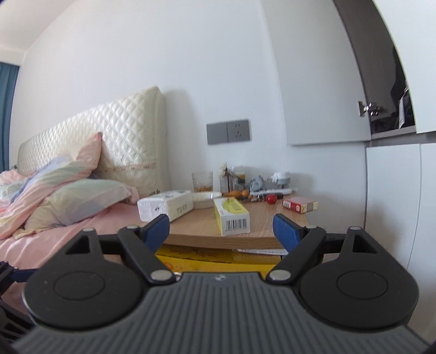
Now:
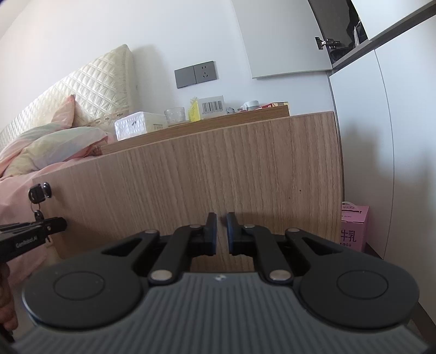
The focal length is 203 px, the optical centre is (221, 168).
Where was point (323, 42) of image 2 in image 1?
[365, 108]
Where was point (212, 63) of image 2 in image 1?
[247, 122]
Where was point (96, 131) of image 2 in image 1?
[120, 189]
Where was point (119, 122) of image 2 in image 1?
[142, 203]
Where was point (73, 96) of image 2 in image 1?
[100, 133]
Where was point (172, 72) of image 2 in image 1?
[203, 126]
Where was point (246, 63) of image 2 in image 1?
[282, 126]
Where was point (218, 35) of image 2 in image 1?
[256, 90]
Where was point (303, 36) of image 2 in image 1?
[345, 100]
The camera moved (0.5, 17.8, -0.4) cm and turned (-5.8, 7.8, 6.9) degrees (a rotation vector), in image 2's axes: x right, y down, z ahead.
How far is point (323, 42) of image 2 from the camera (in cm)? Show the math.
Same point in image 1: (365, 108)
Lens distortion: too large to triangulate
Estimated depth ≈ 65.9 cm
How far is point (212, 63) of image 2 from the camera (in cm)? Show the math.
Same point in image 1: (247, 122)
Lens distortion: too large to triangulate
Estimated depth ≈ 77.8 cm
